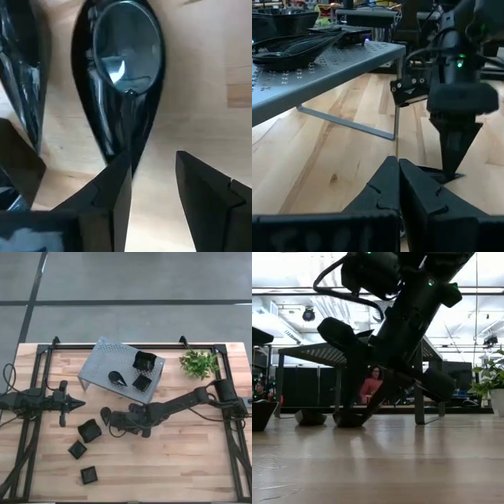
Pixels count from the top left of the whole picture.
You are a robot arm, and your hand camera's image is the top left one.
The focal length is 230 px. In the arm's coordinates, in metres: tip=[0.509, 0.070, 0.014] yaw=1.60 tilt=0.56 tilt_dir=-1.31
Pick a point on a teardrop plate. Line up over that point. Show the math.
Teardrop plate: pixel (103, 105)
Going straight down, the gripper lands at: (172, 149)
Offset right in the picture: about -0.034 m
Offset up in the picture: about 0.023 m
Picture right, in the arm's axes = (cos(yaw), sin(yaw)) = (cos(1.60), sin(1.60)) = (-0.029, 1.000)
Picture up, in the arm's axes = (-sin(yaw), cos(yaw)) = (-1.000, -0.029)
Move = offset right * picture right + offset up * picture up = -0.034 * (-0.029, 1.000) + 0.023 * (-1.000, -0.029) = (-0.022, -0.035) m
Target = tip + move = (0.509, 0.070) + (-0.022, -0.035) = (0.487, 0.035) m
Length of the move = sqrt((-0.022)^2 + (-0.035)^2) = 0.041 m
Lined up to begin with (within 0.02 m)? 0.041 >= 0.02, so no
